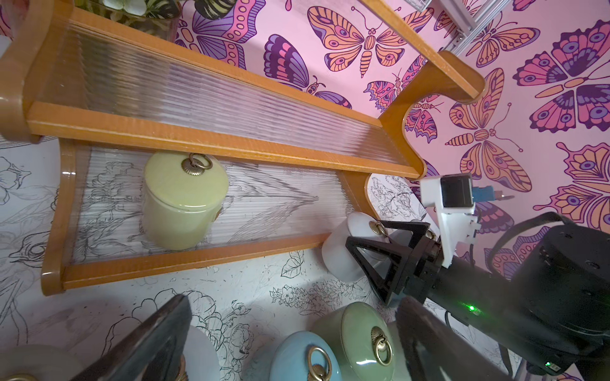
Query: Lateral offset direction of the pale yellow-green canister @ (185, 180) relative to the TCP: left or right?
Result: left
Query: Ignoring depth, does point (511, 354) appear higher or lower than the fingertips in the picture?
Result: lower
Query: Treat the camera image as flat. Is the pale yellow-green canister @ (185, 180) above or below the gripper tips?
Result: above
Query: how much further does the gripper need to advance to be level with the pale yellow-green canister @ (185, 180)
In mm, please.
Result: 122 mm
